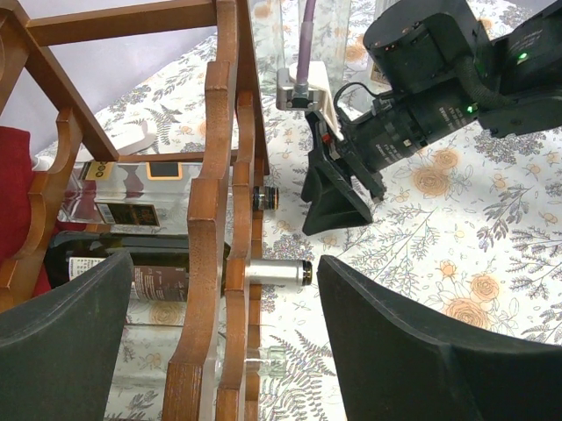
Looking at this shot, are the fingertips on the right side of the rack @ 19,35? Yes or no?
yes
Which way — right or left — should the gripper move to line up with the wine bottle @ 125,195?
left
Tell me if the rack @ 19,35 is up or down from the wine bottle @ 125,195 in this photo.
up
